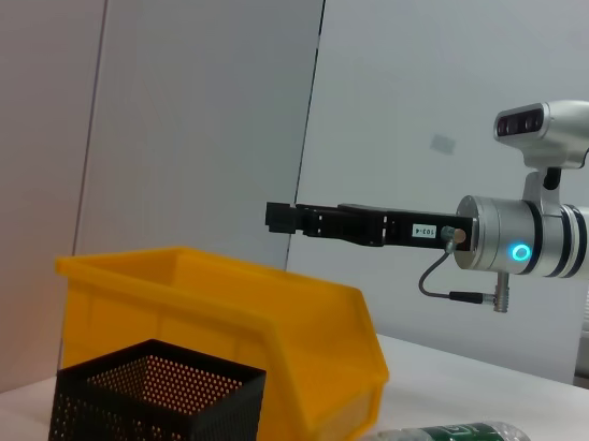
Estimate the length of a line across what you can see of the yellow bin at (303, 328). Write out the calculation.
True span ~ 23.6 cm
Opposite edges: (67, 305), (383, 383)
Span in pixels = sqrt((383 - 67)**2 + (383 - 305)**2) = 325 px
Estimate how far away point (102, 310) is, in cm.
45.5
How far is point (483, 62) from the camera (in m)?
0.853
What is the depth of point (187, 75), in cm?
66.6
